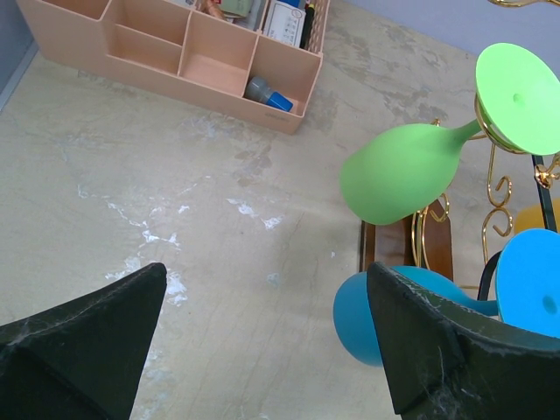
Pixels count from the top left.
Point (259, 31) appears at a camera distance of 40.4 centimetres.
Point (70, 100) appears at a camera distance of 40.3 centimetres.
Point (363, 170) appears at a camera distance of 30.9 centimetres.
Point (329, 61) appears at a camera distance of 55.0 centimetres.
Point (213, 34) appears at a camera distance of 40.9 centimetres.
Point (302, 277) appears at a camera distance of 41.1 centimetres.
Point (349, 221) is at a depth of 45.7 centimetres.
